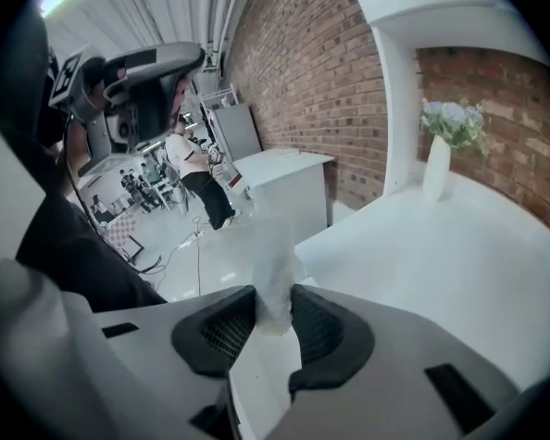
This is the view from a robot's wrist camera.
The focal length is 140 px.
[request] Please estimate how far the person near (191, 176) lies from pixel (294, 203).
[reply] 1.08 metres
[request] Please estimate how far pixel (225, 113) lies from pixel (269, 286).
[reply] 2.12 metres
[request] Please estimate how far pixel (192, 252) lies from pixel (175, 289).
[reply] 0.49 metres
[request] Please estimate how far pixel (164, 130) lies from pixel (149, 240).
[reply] 2.88 metres
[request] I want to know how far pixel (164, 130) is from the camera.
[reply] 0.12 metres
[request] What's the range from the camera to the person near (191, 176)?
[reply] 1.24 metres
